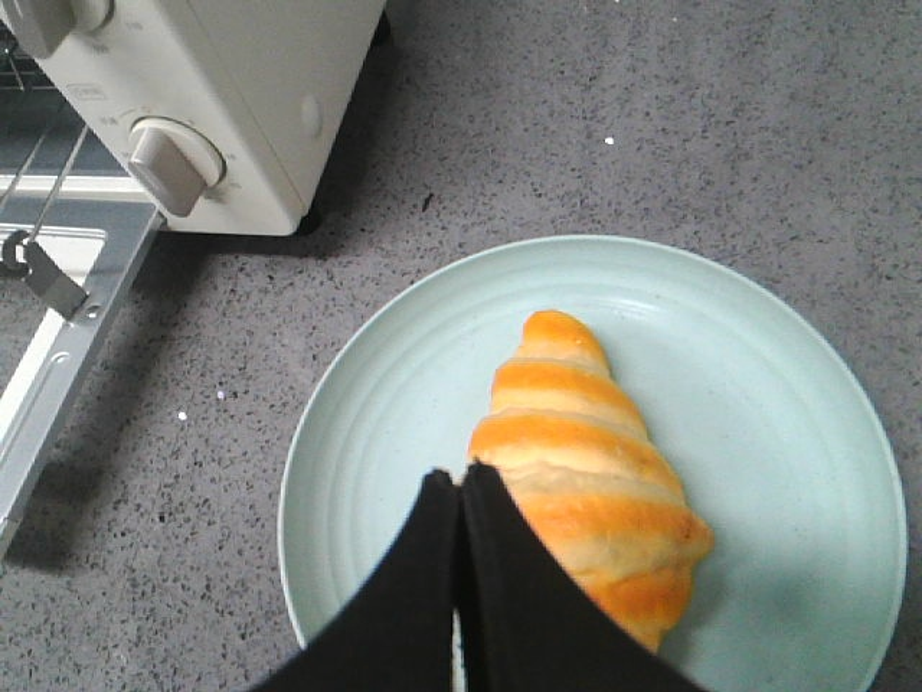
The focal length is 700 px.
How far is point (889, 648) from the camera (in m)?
0.211
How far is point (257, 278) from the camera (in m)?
0.339
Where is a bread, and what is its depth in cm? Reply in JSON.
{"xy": [591, 462], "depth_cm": 21.0}
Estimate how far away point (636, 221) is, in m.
0.314
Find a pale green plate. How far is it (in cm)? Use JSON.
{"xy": [391, 431], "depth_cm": 27.5}
